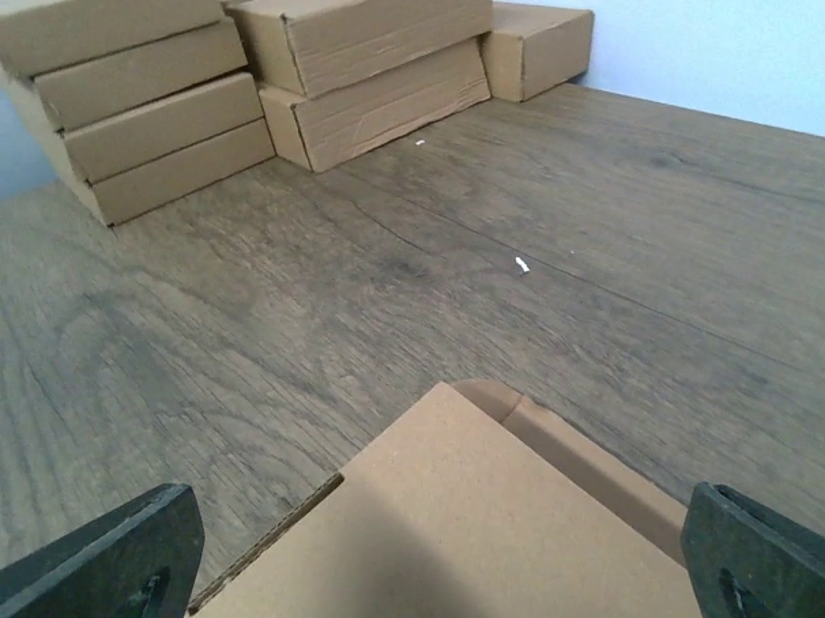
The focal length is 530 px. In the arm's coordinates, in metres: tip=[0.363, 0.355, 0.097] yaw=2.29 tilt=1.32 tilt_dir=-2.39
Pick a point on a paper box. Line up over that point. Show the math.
Paper box: pixel (537, 46)
Where the gripper would land: (457, 603)
Offset right in the picture ≈ 0.075 m
Offset up in the picture ≈ 0.434 m
Picture right, in the arm's axes = (cos(yaw), sin(yaw)) = (cos(2.29), sin(2.29)) = (-0.659, 0.752)
Picture up, in the arm's axes = (-sin(yaw), cos(yaw)) = (-0.752, -0.659)
Move = offset right × picture right + offset up × picture up = 0.075 × (-0.659, 0.752) + 0.434 × (-0.752, -0.659) = (-0.376, -0.230) m
New position = tip + move = (0.363, 0.355) + (-0.376, -0.230) = (-0.013, 0.125) m
Distance to move = √((-0.376)² + (-0.230)²) = 0.441 m
Lined up before moving (within 0.02 m)? 0.441 ≥ 0.02, so no
